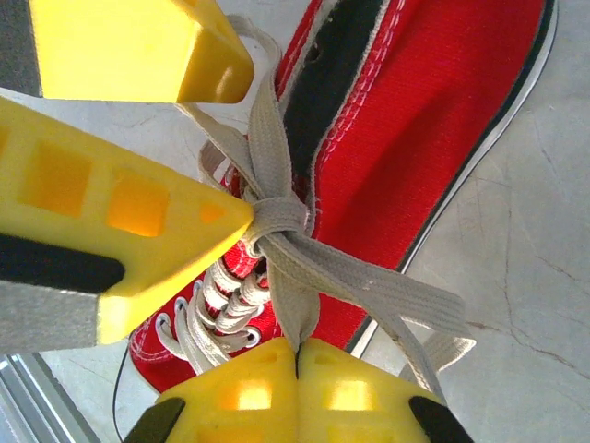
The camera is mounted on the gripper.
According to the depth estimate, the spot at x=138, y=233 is 5.8 centimetres from the camera.
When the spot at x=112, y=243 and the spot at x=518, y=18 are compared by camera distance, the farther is the spot at x=518, y=18.
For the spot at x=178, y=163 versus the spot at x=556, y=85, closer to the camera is the spot at x=556, y=85.
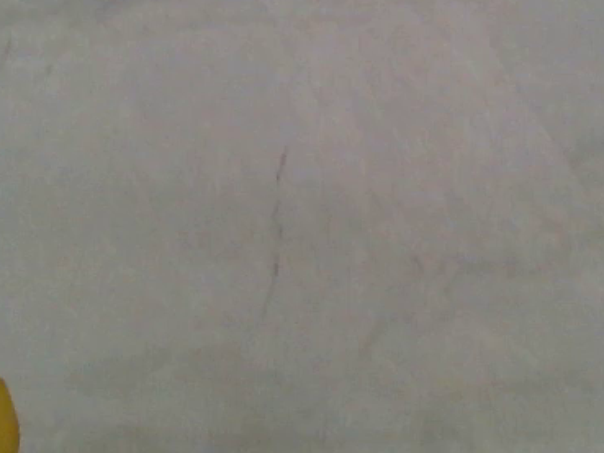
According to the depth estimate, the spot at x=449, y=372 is 16.0 centimetres from the camera.
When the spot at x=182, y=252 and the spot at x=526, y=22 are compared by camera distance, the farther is the spot at x=526, y=22.
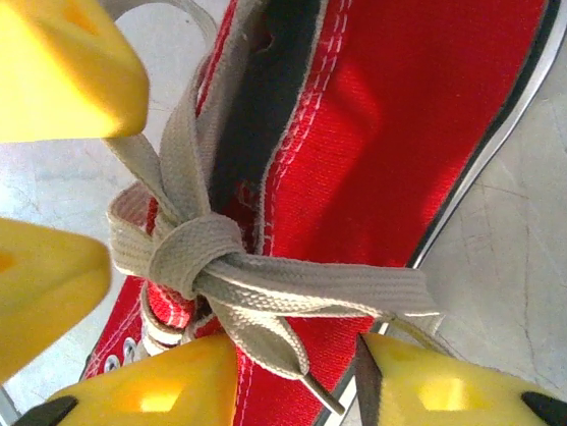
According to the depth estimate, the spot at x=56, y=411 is 6.2 centimetres from the camera.
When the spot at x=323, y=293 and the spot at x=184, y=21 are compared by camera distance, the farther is the spot at x=184, y=21.
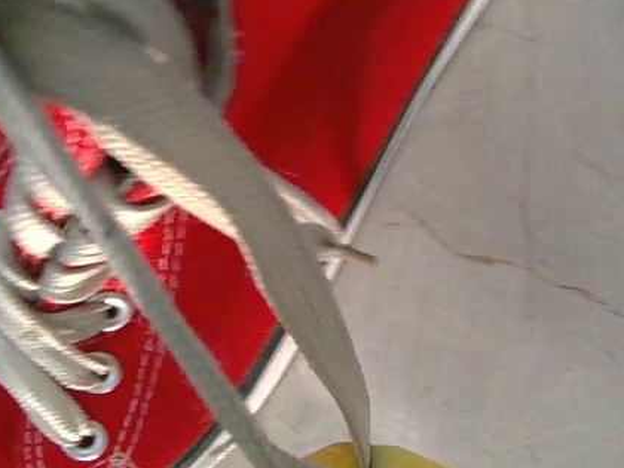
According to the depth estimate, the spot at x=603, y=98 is 12.1 centimetres from the camera.
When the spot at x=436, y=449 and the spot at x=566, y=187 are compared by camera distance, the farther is the spot at x=436, y=449.
